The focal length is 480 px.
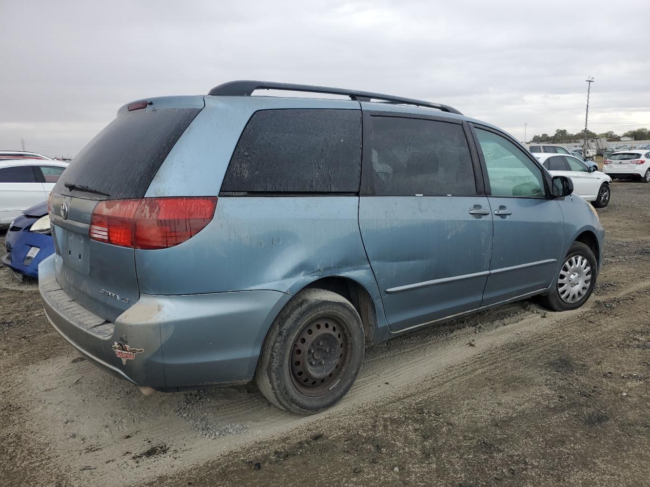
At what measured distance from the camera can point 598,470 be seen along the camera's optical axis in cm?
233

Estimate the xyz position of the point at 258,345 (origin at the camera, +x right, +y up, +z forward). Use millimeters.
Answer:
(-341, -528, 2479)

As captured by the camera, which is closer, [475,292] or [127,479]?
[127,479]

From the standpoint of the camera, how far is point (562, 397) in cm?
302

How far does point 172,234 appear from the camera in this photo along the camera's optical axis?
222 centimetres

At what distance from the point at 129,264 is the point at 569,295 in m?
4.06

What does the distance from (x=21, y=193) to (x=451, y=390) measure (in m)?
9.08

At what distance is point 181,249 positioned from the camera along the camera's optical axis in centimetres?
223

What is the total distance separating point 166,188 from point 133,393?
61.1 inches

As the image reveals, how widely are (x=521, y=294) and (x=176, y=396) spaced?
9.33 ft

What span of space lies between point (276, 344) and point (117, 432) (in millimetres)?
1044

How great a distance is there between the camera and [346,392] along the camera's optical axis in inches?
117

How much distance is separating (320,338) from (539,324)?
247cm

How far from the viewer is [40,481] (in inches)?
89.5

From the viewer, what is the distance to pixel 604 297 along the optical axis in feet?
16.7

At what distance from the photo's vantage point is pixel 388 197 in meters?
3.00

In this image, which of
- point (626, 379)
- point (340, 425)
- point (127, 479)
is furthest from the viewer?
point (626, 379)

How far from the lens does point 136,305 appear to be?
226 cm

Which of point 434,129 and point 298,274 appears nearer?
point 298,274

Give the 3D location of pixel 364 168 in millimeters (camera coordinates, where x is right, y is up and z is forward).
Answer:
(241, 455, 2935)

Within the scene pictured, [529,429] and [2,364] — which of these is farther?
[2,364]

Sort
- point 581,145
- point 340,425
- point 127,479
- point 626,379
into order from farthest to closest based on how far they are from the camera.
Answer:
point 581,145
point 626,379
point 340,425
point 127,479

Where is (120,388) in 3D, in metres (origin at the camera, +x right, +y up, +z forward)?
(-1.34, -0.95, 3.15)
